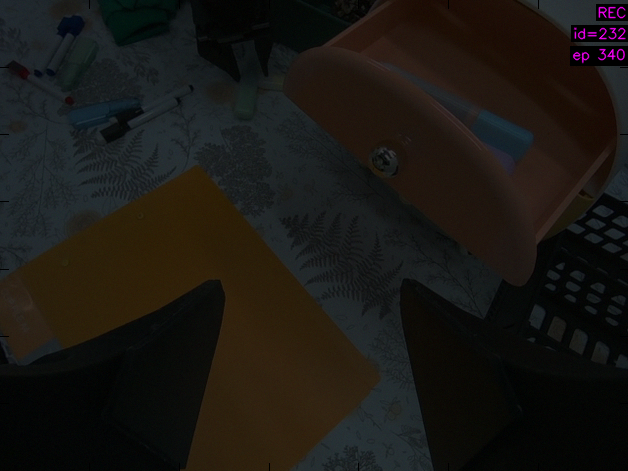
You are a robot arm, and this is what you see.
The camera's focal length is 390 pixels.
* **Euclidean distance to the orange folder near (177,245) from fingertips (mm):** 298
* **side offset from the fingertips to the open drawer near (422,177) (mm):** 65 to the right
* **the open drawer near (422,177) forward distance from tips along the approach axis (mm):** 95
